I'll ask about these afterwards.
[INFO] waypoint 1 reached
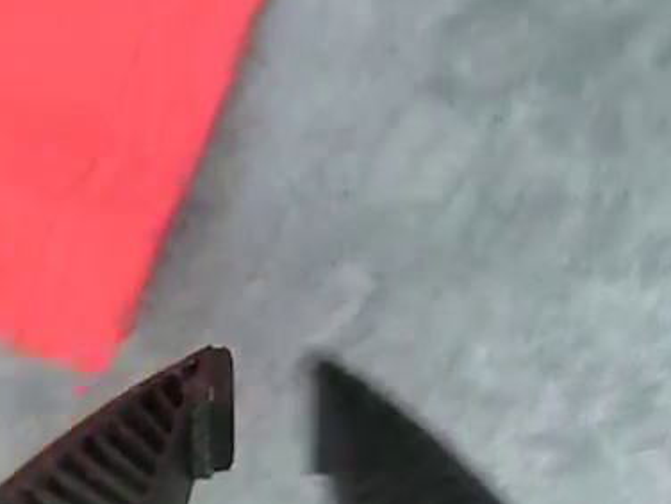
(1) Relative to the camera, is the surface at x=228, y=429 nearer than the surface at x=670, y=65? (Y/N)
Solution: Y
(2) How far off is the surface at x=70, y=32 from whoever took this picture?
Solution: 16.0 centimetres
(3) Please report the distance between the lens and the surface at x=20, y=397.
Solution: 19.1 centimetres
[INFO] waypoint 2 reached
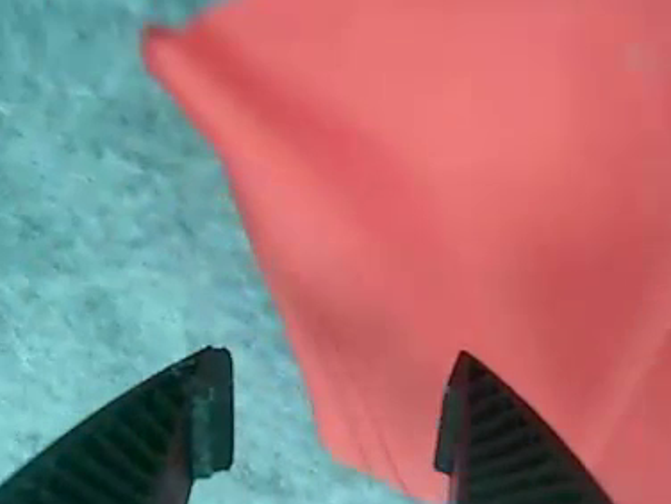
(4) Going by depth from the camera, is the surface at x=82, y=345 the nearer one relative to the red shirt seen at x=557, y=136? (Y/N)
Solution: N
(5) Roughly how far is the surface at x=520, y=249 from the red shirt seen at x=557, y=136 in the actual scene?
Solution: 2.4 centimetres
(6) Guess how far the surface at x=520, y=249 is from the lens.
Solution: 15.1 centimetres
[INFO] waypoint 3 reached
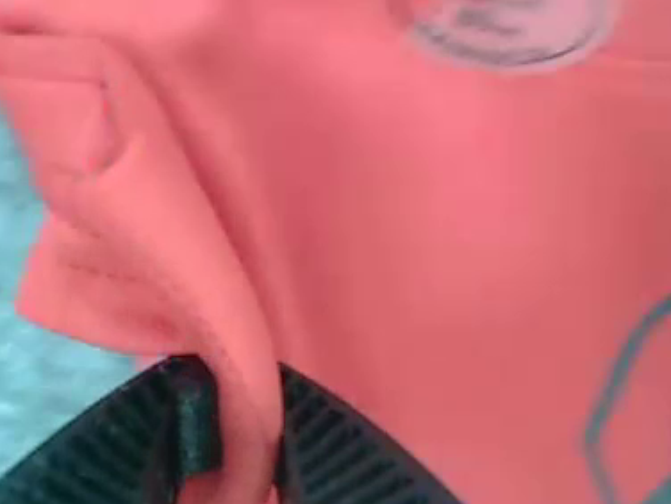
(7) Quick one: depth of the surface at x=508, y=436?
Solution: 16.4 centimetres
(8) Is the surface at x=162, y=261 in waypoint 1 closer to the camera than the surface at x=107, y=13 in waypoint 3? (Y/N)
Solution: N
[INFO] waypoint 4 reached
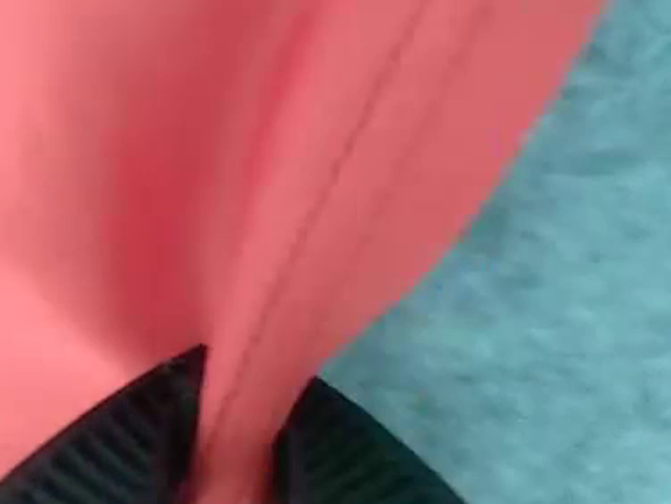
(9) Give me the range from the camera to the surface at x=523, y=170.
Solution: 11.1 centimetres
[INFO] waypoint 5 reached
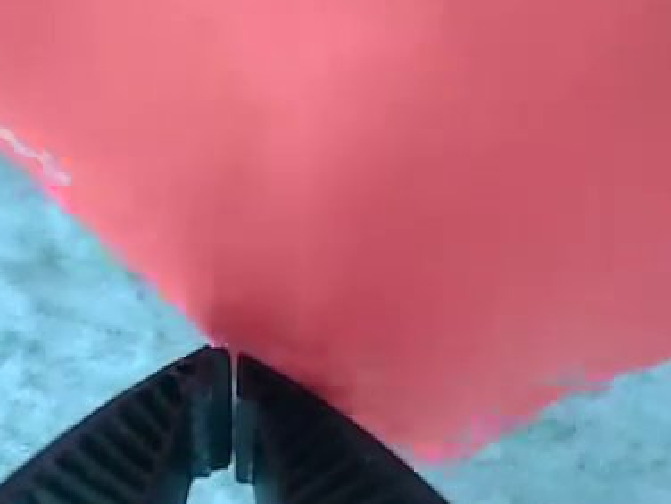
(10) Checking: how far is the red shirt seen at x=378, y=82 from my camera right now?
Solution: 11.1 centimetres
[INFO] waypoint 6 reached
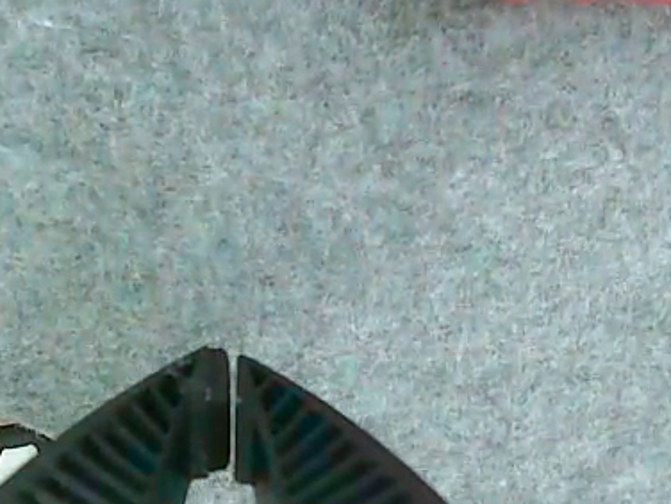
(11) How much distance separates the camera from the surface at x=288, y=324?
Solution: 24.5 centimetres
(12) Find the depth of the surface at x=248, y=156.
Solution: 22.7 centimetres
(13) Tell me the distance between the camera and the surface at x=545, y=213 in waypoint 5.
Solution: 12.5 centimetres
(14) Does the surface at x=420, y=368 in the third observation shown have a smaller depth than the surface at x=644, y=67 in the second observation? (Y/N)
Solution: N
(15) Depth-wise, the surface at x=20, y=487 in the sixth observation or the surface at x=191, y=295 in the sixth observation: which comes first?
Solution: the surface at x=20, y=487 in the sixth observation
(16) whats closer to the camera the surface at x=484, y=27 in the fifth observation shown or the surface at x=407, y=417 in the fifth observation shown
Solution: the surface at x=484, y=27 in the fifth observation shown
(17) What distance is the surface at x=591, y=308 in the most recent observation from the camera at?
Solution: 26.0 centimetres
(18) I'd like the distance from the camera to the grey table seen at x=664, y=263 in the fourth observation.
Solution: 12.1 centimetres
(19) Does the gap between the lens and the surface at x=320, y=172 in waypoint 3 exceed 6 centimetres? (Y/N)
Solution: Y
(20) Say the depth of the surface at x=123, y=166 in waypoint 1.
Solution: 17.1 centimetres
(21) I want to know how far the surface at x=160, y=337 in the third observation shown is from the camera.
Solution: 14.2 centimetres
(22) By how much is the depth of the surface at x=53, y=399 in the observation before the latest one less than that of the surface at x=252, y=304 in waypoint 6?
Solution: 6.4 centimetres
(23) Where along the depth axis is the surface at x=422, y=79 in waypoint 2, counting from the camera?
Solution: 13.2 centimetres
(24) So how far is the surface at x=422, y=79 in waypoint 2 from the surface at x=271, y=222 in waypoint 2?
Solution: 3.9 centimetres
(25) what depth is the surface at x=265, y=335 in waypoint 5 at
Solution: 14.1 centimetres
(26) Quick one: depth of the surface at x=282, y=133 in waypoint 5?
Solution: 11.6 centimetres
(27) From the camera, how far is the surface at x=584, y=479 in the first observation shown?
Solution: 21.5 centimetres
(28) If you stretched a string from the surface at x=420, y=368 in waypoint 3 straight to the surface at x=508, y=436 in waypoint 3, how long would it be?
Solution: 2.4 centimetres
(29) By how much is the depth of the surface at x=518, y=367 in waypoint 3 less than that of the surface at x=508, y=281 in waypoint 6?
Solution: 9.3 centimetres
